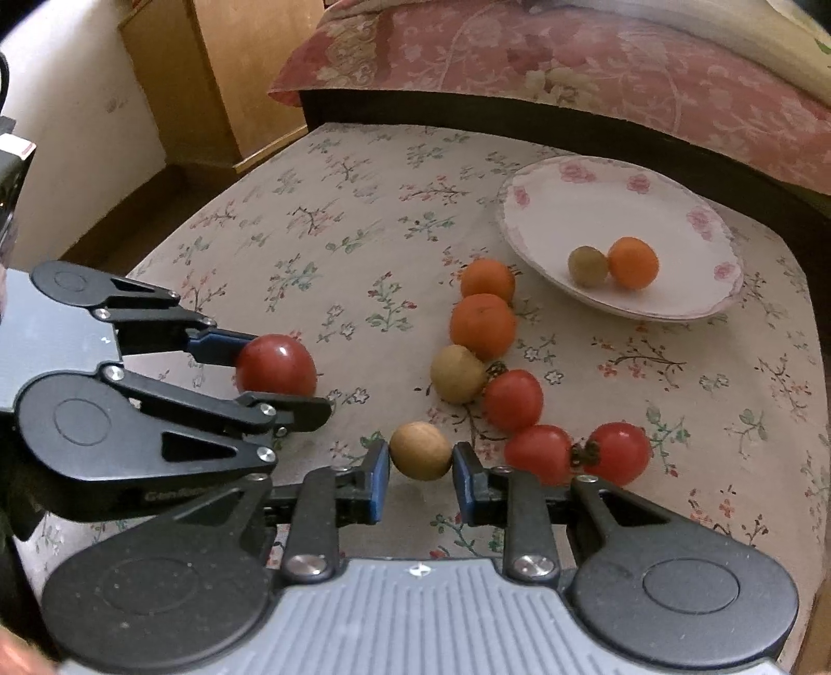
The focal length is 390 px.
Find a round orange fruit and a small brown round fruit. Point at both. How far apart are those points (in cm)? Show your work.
Round orange fruit: pixel (483, 322), depth: about 19.5 cm
Small brown round fruit: pixel (419, 448), depth: about 14.1 cm
Difference in the image plane: about 6.1 cm
Depth difference = 19.5 - 14.1 = 5.4 cm
Straight-line distance = sqrt(difference in the image plane^2 + depth difference^2) = sqrt(6.1^2 + 5.4^2) = 8.1 cm
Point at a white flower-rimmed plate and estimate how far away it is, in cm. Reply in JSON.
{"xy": [558, 204], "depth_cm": 27.1}
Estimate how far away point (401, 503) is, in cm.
17.3
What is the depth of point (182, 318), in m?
0.158
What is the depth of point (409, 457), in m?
0.141
